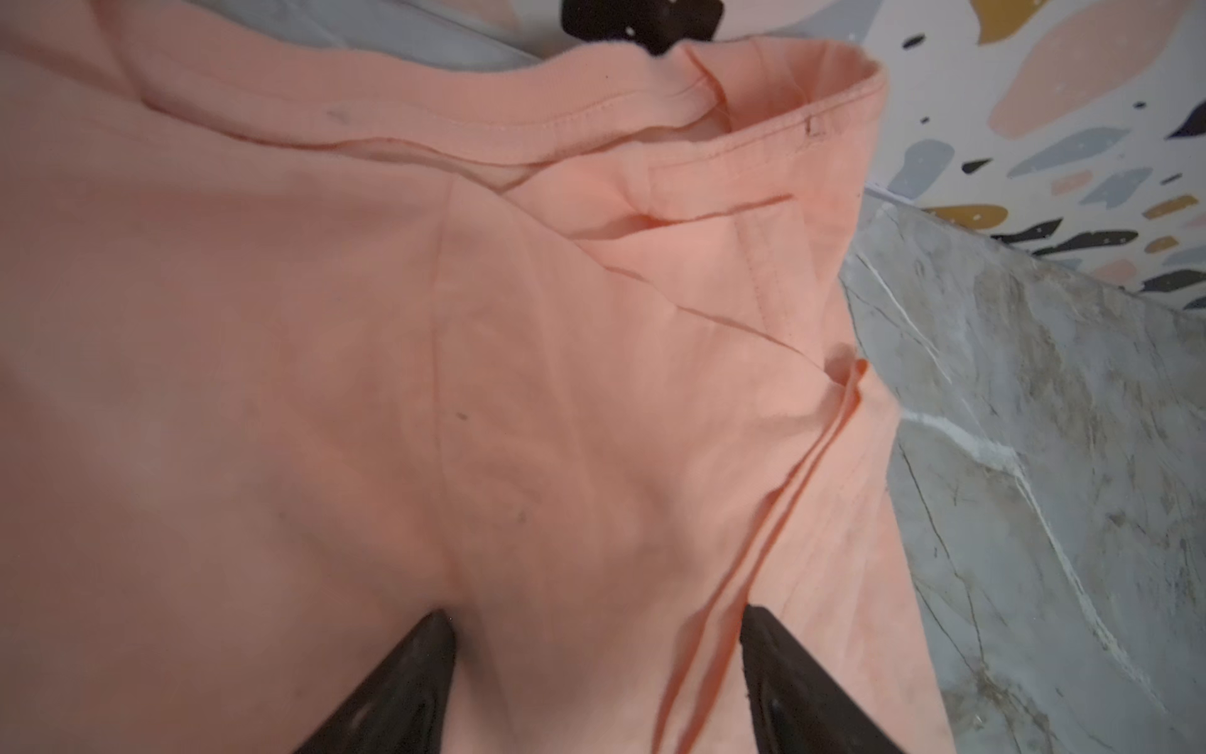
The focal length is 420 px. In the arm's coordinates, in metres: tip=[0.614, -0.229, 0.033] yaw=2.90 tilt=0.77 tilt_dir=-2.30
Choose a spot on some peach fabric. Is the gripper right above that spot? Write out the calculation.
Peach fabric: at (429, 341)
Going straight down, the gripper lands at: (564, 619)
Offset right in the image ≈ -0.036 m
Offset up in the image ≈ 0.064 m
Image right, in the arm's axes = (cos(yaw), sin(yaw)) = (cos(2.90), sin(2.90)) = (-0.971, 0.239)
Image up, in the arm's axes = (-sin(yaw), cos(yaw)) = (-0.239, -0.971)
Move = offset right * image right + offset up * image up = -0.036 * (-0.971, 0.239) + 0.064 * (-0.239, -0.971) = (0.020, -0.071) m
New position = tip + move = (0.614, -0.229) + (0.020, -0.071) = (0.634, -0.300) m
Distance to move = sqrt(0.020^2 + (-0.071)^2) = 0.074 m
Lined up (within 0.02 m)? 0.074 >= 0.02, so no
